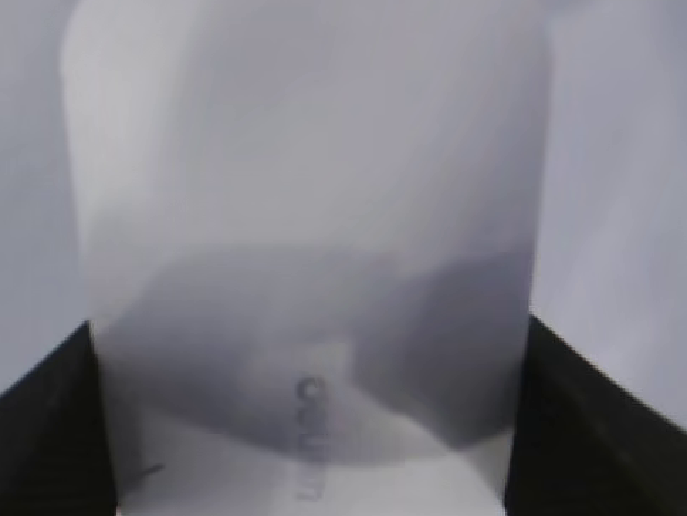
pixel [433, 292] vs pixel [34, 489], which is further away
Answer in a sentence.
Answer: Pixel [433, 292] is farther.
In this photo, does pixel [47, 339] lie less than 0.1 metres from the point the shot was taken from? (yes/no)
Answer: No.
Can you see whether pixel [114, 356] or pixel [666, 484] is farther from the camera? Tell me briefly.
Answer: Pixel [114, 356].
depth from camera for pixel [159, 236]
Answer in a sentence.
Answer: That's 0.094 metres.
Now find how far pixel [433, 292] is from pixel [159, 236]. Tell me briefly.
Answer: Approximately 0.039 metres.
